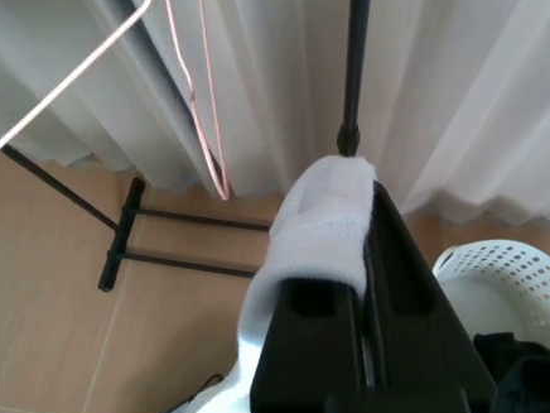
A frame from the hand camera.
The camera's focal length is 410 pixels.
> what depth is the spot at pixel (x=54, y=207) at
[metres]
1.57 m.
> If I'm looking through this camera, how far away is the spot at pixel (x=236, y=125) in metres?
1.07 m.
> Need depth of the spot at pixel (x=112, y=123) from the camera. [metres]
1.13 m.
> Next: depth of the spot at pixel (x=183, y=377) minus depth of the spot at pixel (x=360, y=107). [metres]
0.33 m.
